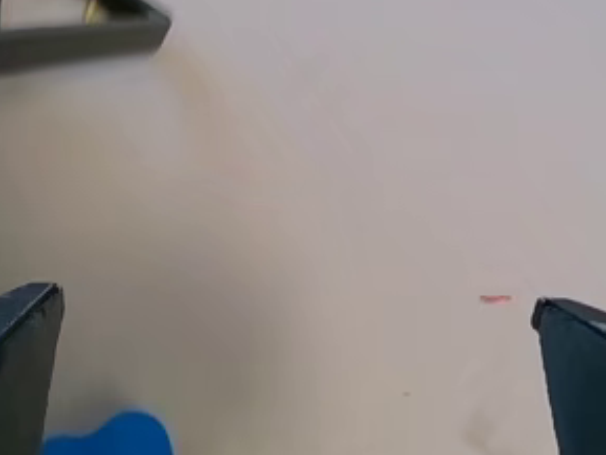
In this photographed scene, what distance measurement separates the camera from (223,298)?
209 mm

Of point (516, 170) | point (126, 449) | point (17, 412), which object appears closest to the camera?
point (17, 412)

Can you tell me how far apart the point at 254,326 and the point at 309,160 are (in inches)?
2.07

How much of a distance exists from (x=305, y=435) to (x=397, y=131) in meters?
0.095

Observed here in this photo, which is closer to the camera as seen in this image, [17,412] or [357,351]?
[17,412]

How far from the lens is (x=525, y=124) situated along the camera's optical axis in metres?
0.258

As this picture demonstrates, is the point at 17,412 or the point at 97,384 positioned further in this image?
the point at 97,384

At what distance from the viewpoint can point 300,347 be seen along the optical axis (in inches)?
8.21

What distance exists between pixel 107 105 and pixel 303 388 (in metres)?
0.094

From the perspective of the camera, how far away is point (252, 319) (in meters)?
0.209

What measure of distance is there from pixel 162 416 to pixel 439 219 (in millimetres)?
96

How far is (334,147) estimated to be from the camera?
23.8cm

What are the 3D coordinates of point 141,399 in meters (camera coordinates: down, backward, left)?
(0.041, -0.192, 0.038)

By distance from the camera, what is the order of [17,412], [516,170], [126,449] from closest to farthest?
[17,412] → [126,449] → [516,170]

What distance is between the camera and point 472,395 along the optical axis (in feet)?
0.702

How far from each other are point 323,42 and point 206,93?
42 mm

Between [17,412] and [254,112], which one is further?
[254,112]

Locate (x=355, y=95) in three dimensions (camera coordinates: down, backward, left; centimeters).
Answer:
(-3.9, -24.8, -1.5)

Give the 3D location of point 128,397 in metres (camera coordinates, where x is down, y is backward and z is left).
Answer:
(0.040, -0.192, 0.041)

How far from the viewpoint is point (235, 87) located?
0.239m

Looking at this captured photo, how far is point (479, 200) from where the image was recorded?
0.242 m

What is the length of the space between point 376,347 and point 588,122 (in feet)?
0.351

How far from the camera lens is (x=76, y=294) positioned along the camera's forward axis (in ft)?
0.655
